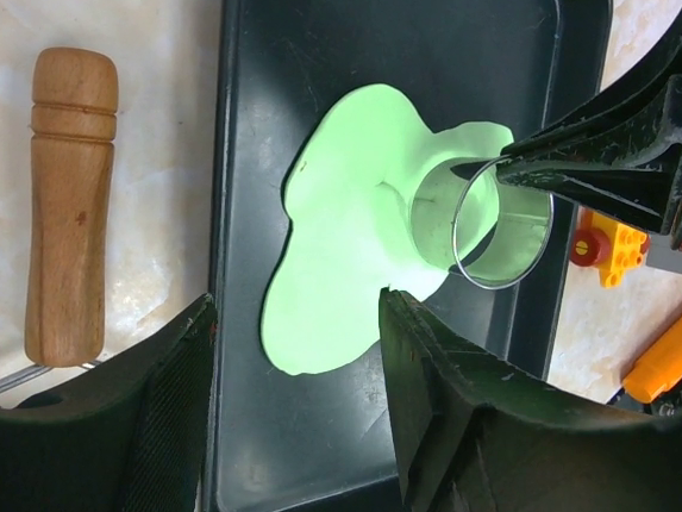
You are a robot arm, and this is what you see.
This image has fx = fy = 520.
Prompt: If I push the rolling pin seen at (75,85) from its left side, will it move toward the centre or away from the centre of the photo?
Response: toward the centre

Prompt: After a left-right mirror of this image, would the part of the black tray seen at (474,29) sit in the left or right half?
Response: left

